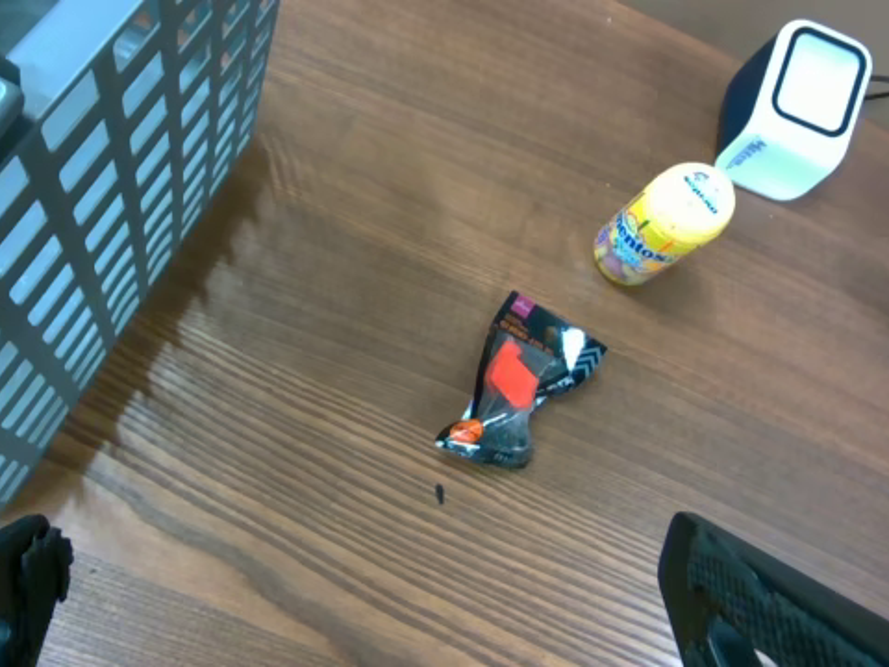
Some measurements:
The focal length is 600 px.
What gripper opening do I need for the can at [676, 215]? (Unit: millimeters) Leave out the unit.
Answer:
52
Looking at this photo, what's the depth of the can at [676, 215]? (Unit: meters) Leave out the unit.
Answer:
0.407
